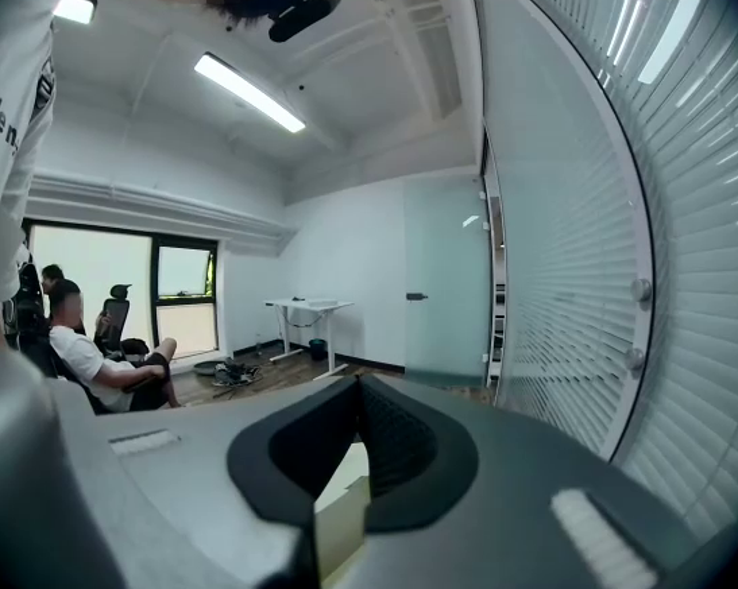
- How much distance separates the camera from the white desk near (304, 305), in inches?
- About 81.7 in.
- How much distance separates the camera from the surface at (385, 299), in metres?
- About 2.410 m.
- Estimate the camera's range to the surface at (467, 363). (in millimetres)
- About 2023 mm.
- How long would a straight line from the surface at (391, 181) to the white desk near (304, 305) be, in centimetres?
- About 180.3 cm.
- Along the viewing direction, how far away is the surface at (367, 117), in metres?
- About 2.138 m.
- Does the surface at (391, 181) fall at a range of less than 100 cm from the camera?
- No.
